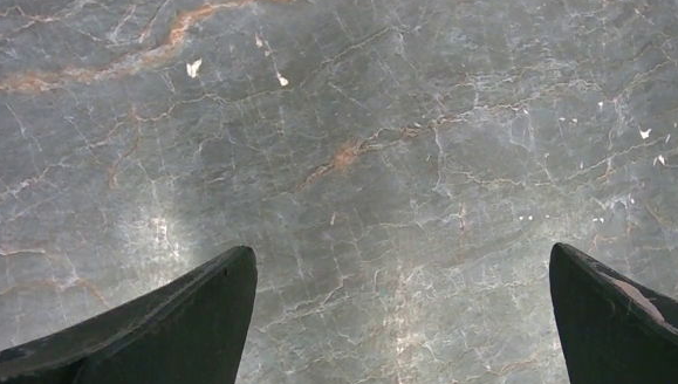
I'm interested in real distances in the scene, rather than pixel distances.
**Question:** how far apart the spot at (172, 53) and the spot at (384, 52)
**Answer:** 12.0 cm

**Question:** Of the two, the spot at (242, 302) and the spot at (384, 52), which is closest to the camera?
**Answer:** the spot at (242, 302)

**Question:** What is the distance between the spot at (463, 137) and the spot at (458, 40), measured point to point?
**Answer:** 6.3 cm

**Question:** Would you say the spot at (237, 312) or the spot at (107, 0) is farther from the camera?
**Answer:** the spot at (107, 0)

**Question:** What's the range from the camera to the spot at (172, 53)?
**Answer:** 28.6 cm

